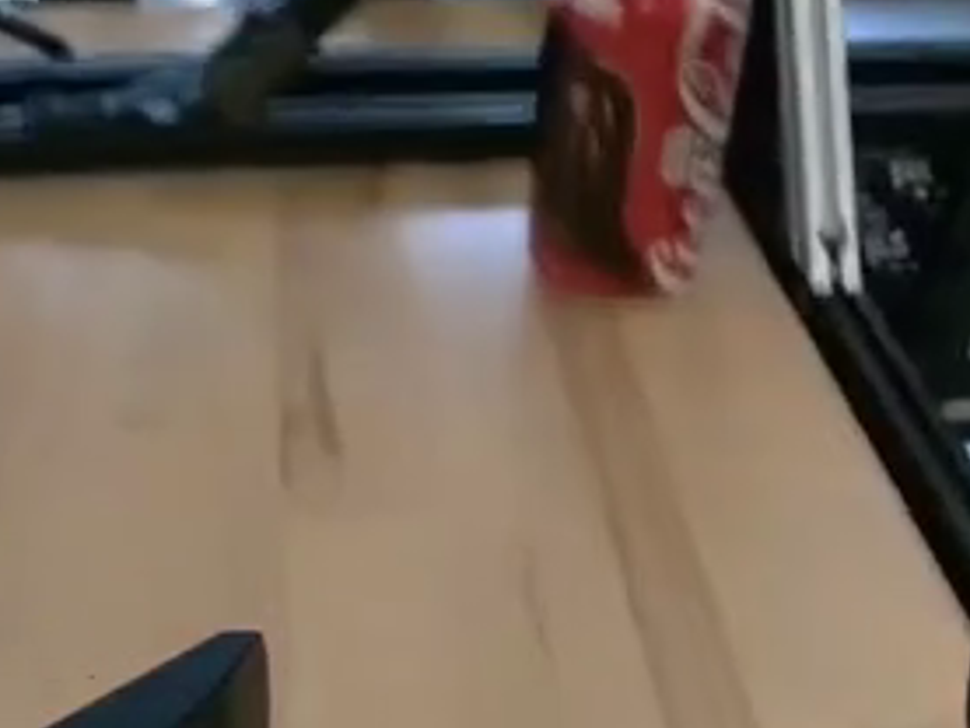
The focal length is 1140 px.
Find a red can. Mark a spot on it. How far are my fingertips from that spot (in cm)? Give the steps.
Where the fingertips would meet: at (602, 680), depth ≈ 11.0 cm
Red can: at (646, 33), depth ≈ 34.1 cm
Forward = object depth − fingertip depth = 34.1 − 11.0 = 23.1 cm
Right of the fingertips ≈ 3.5 cm
Down from the fingertips ≈ -15.4 cm
Straight-line distance = √(forward² + right² + down²) = √(23.1² + 3.5² + (-15.4)²) = 28.0 cm
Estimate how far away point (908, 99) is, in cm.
51.3
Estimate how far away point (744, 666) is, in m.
0.302
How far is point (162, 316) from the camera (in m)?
0.400
